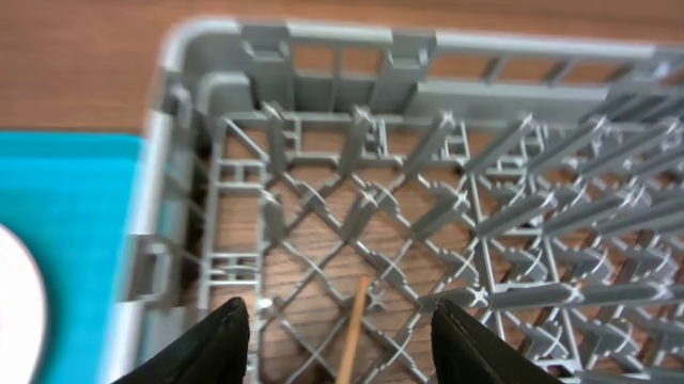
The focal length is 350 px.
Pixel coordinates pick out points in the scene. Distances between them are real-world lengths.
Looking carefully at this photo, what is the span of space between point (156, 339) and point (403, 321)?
16.0 cm

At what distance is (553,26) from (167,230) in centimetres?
44.5

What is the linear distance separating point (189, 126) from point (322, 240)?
0.124 metres

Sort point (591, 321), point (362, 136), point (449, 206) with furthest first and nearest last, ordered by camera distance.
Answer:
1. point (591, 321)
2. point (362, 136)
3. point (449, 206)

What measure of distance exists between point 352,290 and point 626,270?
219 millimetres

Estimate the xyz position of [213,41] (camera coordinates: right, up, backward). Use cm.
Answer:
(-7.8, 9.3, -21.5)

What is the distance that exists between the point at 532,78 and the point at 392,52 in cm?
20.1

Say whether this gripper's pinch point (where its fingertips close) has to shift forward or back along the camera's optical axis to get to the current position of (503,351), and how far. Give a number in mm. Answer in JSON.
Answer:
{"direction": "back", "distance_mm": 30}

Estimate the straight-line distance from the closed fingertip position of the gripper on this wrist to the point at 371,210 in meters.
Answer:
0.102

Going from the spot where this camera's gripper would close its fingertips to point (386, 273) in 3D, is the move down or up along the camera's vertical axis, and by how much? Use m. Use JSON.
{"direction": "down", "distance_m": 0.024}

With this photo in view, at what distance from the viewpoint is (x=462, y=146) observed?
0.973ft

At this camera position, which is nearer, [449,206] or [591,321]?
[449,206]

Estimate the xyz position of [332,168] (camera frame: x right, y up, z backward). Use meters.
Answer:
(-0.005, 0.019, -0.290)

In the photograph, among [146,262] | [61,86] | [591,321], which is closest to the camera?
[146,262]

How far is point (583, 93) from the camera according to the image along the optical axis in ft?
0.884

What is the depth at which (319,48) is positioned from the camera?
243 mm

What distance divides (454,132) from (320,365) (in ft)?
0.705

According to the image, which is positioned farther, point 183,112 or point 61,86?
point 61,86

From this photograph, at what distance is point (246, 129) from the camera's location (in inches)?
11.38

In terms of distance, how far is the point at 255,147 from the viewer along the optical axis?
0.279 m

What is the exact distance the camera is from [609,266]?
9.91 inches

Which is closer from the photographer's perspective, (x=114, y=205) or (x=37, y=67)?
(x=114, y=205)

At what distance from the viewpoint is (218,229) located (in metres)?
0.260

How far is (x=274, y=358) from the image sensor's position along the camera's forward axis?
0.765ft

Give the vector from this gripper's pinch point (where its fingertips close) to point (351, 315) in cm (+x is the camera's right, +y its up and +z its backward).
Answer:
(0.9, -5.4, -15.2)

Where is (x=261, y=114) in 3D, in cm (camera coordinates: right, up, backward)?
(-6.4, 6.2, -28.5)

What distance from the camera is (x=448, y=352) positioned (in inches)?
3.21
